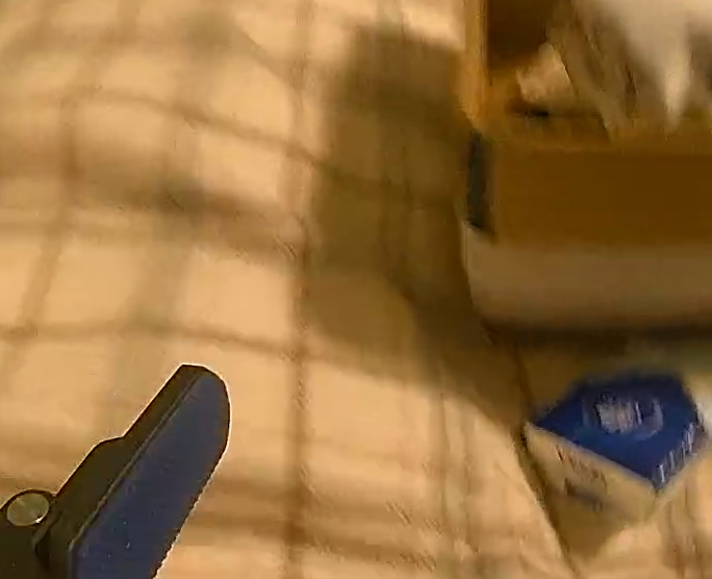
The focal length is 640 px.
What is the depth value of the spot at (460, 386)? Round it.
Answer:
20 cm.
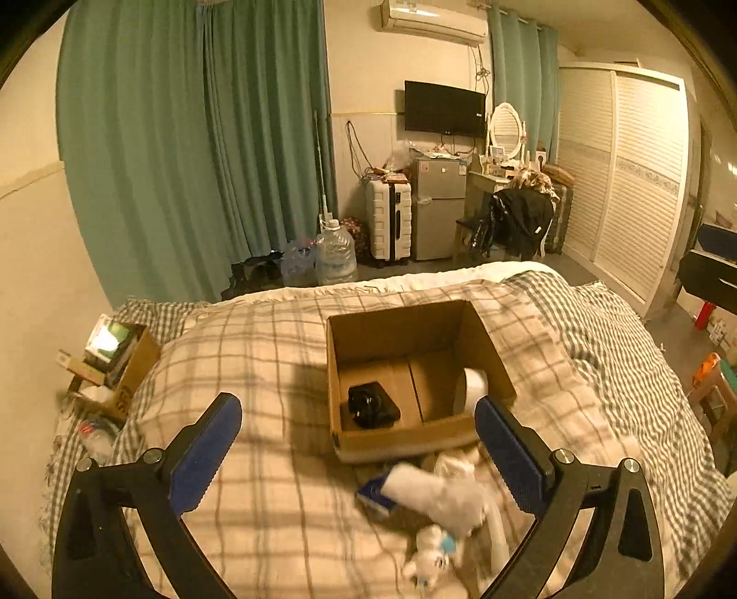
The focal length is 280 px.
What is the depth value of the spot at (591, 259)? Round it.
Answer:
195 cm.
